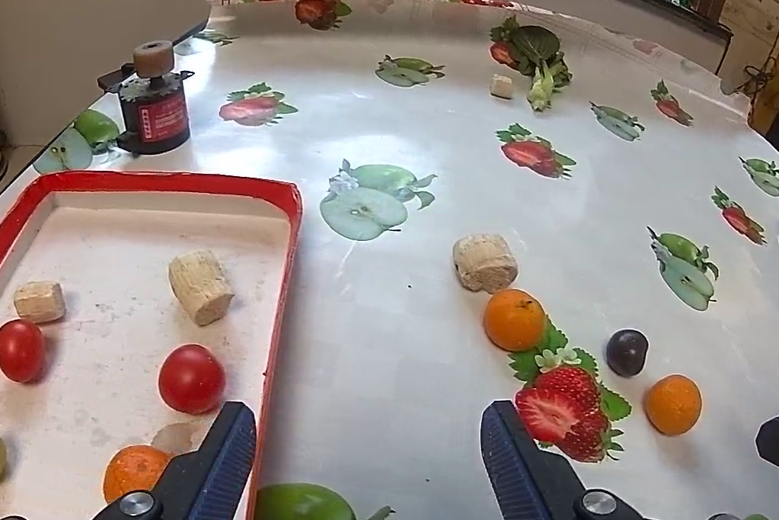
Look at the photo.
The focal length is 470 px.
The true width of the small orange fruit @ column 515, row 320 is 3.5 cm.
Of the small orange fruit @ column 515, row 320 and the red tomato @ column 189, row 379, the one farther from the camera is the small orange fruit.
